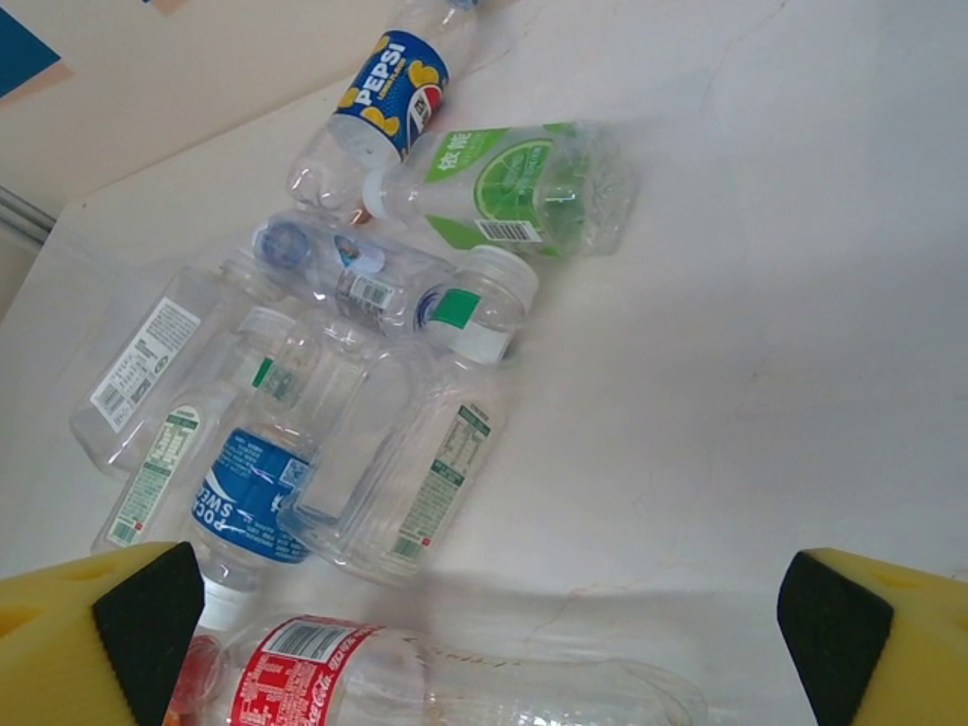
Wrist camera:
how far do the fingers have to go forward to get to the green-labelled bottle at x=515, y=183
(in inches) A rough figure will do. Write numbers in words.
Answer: nine inches
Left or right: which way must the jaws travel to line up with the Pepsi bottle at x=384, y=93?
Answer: left
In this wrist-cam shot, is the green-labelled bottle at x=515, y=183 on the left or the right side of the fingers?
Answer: right
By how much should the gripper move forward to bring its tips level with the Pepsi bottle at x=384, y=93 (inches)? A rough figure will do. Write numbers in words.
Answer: fourteen inches
